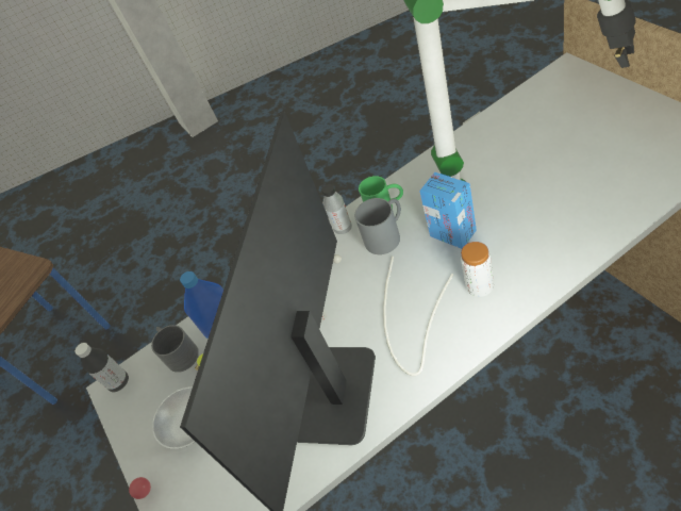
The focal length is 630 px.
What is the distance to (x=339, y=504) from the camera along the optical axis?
2.069 meters

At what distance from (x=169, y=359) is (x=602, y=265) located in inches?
38.74

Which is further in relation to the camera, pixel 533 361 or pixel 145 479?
pixel 533 361

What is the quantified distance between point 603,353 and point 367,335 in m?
1.141

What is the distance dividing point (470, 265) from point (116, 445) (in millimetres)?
869

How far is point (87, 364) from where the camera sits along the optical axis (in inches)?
55.13

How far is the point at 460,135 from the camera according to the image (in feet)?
5.678

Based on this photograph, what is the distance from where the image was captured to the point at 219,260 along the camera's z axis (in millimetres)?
2913

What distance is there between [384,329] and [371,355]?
0.070 metres

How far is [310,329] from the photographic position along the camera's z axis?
1132 mm

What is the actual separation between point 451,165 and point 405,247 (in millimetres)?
224

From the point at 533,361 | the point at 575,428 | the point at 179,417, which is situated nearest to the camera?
the point at 179,417

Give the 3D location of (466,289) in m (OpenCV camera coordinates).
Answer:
(0.281, 0.075, 1.400)

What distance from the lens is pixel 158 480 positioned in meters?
1.314

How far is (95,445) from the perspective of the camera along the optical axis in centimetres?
245.5

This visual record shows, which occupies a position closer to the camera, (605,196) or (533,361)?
(605,196)

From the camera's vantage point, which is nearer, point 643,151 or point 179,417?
point 179,417

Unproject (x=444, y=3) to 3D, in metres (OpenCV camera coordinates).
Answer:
(0.196, -0.474, 1.185)

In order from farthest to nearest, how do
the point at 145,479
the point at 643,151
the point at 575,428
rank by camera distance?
1. the point at 575,428
2. the point at 643,151
3. the point at 145,479

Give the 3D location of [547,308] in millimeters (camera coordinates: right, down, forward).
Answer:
(438, 112, 1332)

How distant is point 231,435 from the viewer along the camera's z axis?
34.83 inches

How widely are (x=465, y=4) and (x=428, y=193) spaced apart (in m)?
0.396

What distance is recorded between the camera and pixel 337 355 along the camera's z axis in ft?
4.528
